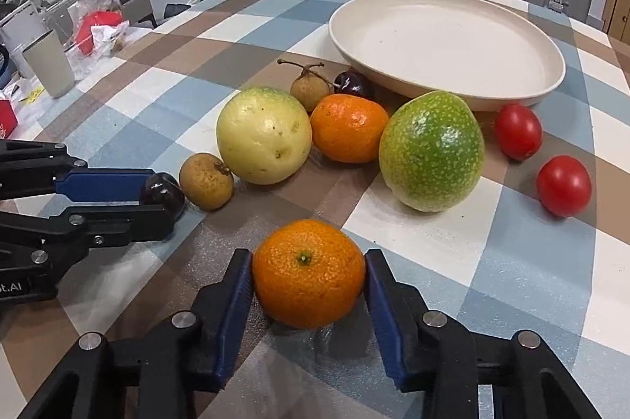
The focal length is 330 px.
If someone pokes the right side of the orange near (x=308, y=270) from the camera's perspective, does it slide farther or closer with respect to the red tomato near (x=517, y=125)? Farther.
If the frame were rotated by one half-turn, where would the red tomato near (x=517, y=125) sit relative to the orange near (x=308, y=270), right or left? Left.
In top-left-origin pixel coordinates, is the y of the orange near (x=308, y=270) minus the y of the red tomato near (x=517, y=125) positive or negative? Positive.
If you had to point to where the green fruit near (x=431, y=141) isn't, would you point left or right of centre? Left.
